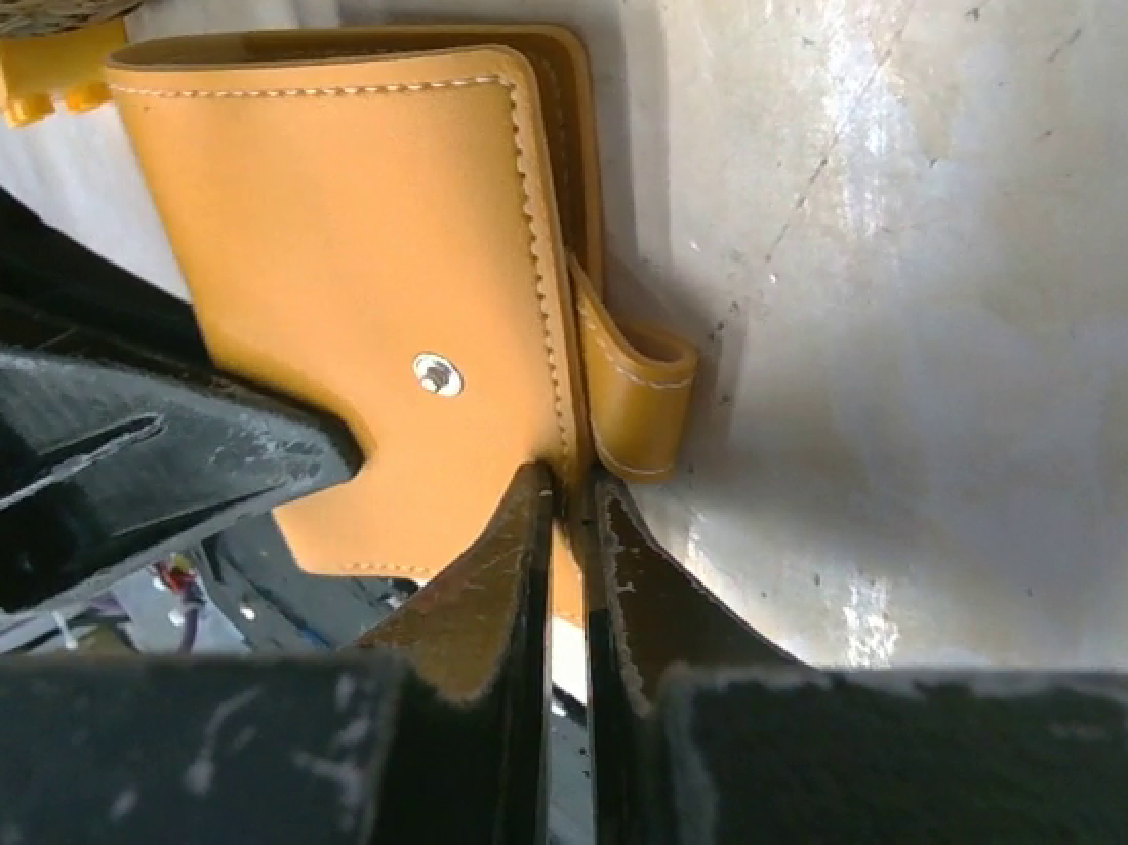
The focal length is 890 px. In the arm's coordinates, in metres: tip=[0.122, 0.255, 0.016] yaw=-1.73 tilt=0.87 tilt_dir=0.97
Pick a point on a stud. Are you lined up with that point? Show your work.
Stud: pixel (435, 376)
Where the gripper would land, going straight down: (605, 463)
Gap right in the picture ≈ -0.019 m
Gap up in the picture ≈ 0.017 m
Picture right, in the arm's axes = (cos(yaw), sin(yaw)) = (cos(-1.73), sin(-1.73)) = (-0.159, -0.987)
Picture up, in the arm's axes = (-sin(yaw), cos(yaw)) = (0.987, -0.159)
Move = gap right × picture right + gap up × picture up = -0.019 × (-0.159, -0.987) + 0.017 × (0.987, -0.159) = (0.020, 0.016) m
Goal = tip + move = (0.122, 0.255) + (0.020, 0.016) = (0.142, 0.271) m
Distance to move = √(0.020² + 0.016²) = 0.026 m
Lined up (within 0.02 m)? 0.026 ≥ 0.02, so no
